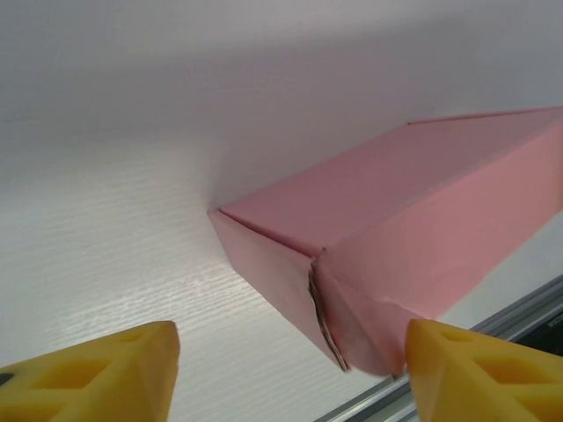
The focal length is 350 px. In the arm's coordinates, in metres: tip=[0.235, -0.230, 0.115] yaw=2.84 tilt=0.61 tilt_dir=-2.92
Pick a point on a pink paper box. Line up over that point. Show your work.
Pink paper box: at (388, 230)
Spot straight below the gripper: (186, 251)
Offset right in the picture ≈ 0.033 m
Offset up in the picture ≈ 0.027 m
Picture right, in the arm's axes = (cos(yaw), sin(yaw)) = (cos(2.84), sin(2.84)) = (-0.955, 0.297)
Picture up, in the arm's axes = (-sin(yaw), cos(yaw)) = (-0.297, -0.955)
Move = offset right · picture right + offset up · picture up = 0.033 · (-0.955, 0.297) + 0.027 · (-0.297, -0.955) = (-0.040, -0.016) m
Goal = tip + move = (0.235, -0.230) + (-0.040, -0.016) = (0.195, -0.246) m
Length of the move = √((-0.040)² + (-0.016)²) = 0.043 m
Lined up before the move (within 0.02 m)? 0.043 ≥ 0.02, so no
